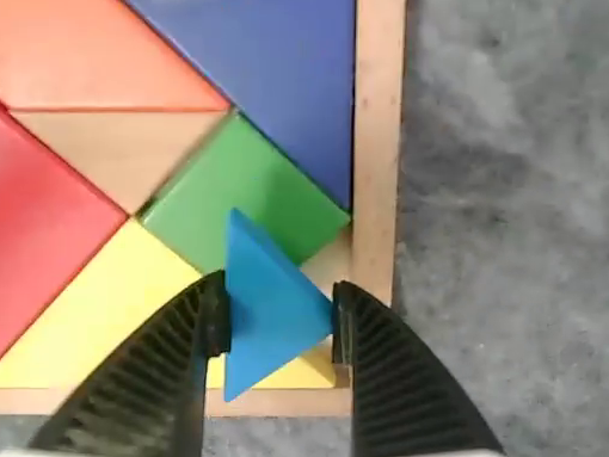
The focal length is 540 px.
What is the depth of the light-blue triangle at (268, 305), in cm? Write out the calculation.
Physical size: about 2.2 cm
Edges: (230, 305), (329, 306)
Apparent size = sqrt((329 - 230)^2 + (306 - 305)^2) = 99 px
Distance from the camera = focal length * physical size / apparent size = 540 * 2.2 / 99 = 12.0 cm
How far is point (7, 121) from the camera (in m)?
0.13
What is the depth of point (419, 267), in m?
0.14
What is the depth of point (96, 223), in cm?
13.7
